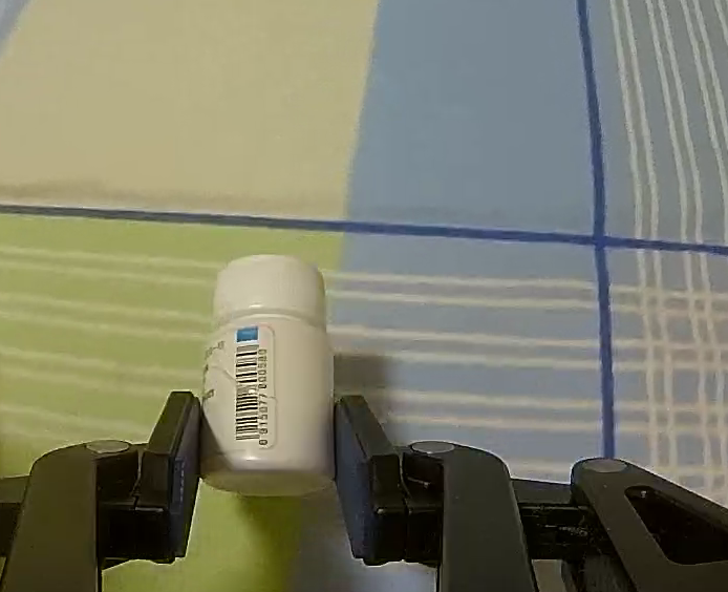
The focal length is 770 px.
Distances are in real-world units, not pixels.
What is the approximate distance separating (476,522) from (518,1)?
236mm

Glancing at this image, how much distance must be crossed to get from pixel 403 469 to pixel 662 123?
185 mm

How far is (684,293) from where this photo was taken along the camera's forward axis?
21.4 centimetres

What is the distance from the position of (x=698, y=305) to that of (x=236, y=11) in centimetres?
19.3

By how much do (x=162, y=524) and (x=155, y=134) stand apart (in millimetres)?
180

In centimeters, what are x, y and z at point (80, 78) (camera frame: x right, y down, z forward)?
(-10.3, -7.9, 26.7)

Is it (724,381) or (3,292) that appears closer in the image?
(724,381)

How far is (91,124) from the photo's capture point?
25.6 cm

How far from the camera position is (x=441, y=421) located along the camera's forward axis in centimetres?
20.0

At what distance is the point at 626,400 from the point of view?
0.200 m

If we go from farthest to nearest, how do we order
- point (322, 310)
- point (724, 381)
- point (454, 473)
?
point (724, 381) → point (322, 310) → point (454, 473)

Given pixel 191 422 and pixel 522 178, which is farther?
pixel 522 178

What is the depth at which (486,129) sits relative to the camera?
0.806 ft

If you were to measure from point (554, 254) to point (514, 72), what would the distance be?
0.072m

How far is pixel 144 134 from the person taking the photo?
0.252 metres

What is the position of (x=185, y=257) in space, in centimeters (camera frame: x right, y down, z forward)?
(-5.2, -1.1, 22.8)

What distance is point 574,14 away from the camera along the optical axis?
26.9cm

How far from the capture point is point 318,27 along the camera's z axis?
0.272m

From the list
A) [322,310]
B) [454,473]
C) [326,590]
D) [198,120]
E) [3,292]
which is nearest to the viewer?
[454,473]

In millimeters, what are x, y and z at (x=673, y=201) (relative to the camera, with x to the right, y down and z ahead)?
(96, -27, 229)

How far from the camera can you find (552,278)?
21.9 cm

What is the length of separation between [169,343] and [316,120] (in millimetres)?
88
